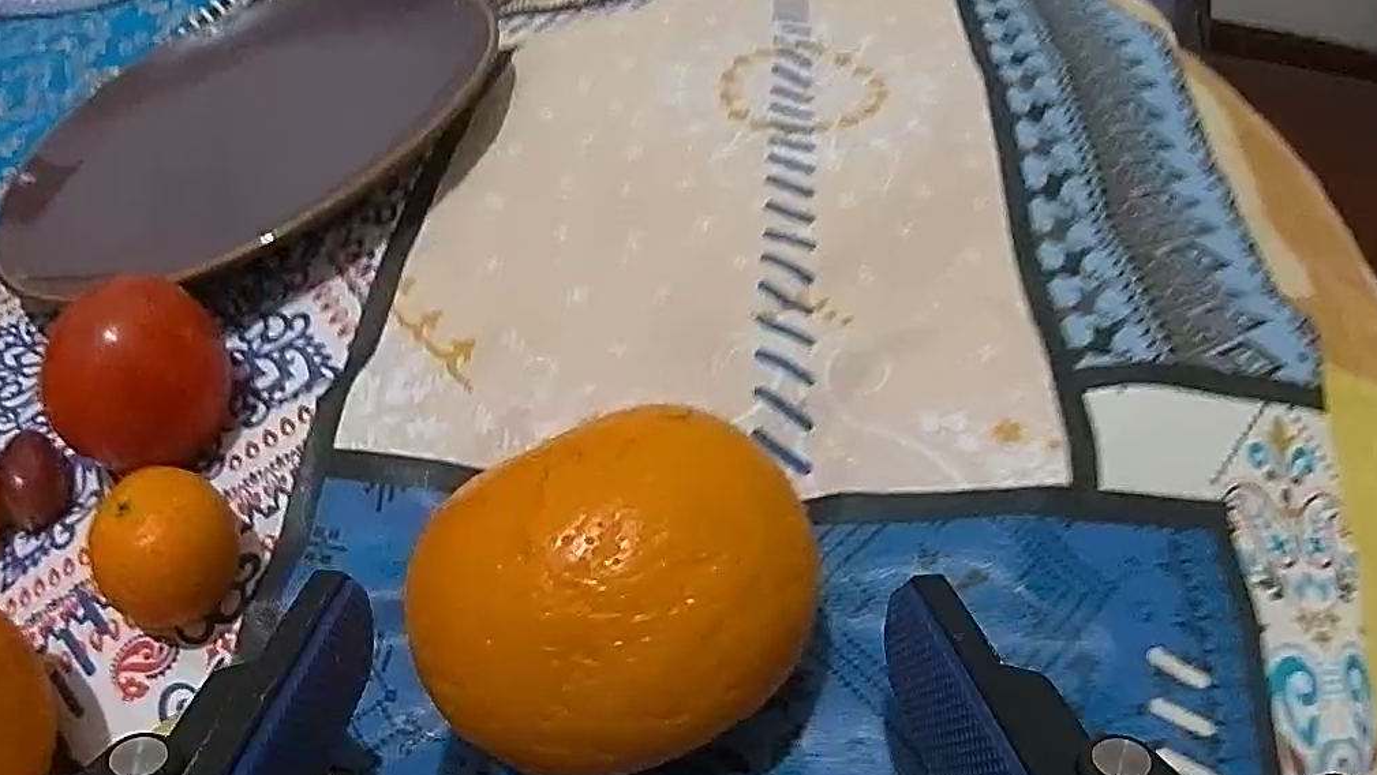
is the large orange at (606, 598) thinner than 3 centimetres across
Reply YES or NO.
NO

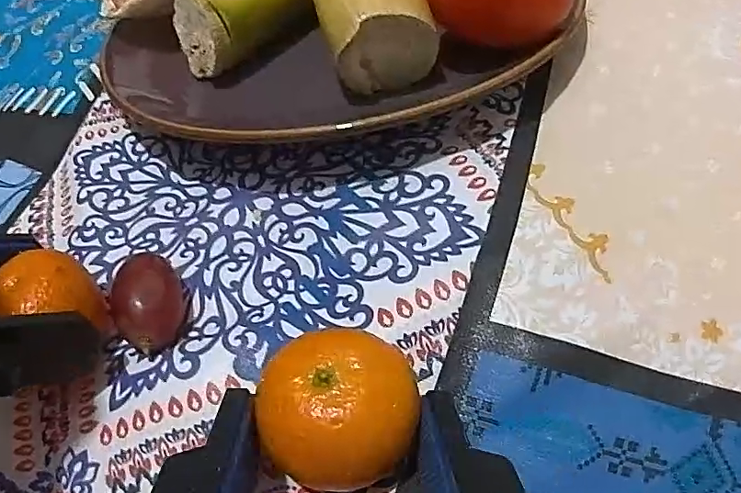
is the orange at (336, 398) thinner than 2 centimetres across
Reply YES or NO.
NO

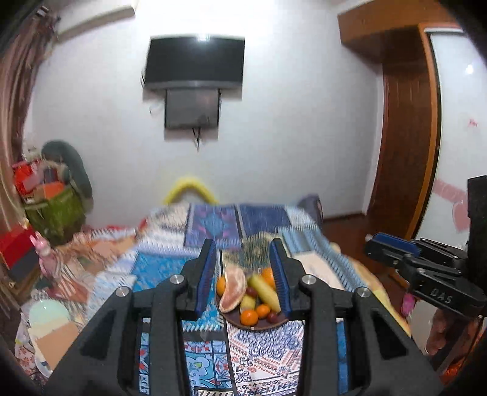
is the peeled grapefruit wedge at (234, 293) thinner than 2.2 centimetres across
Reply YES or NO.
NO

